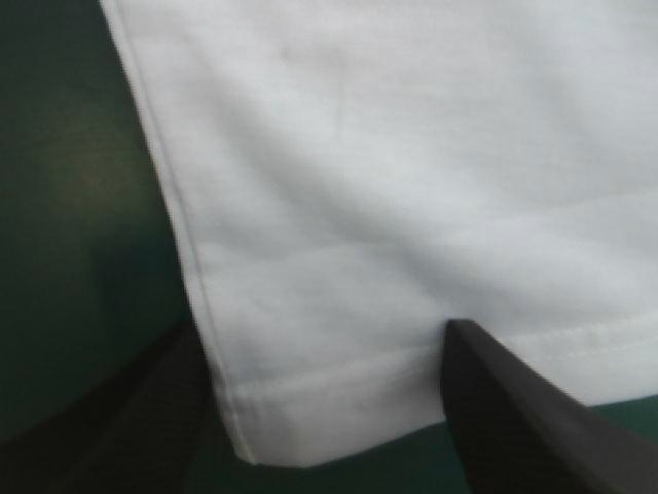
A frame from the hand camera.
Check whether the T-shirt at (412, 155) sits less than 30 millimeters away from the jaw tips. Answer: no
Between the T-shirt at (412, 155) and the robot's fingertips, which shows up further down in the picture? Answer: the robot's fingertips
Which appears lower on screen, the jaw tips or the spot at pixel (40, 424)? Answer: the spot at pixel (40, 424)
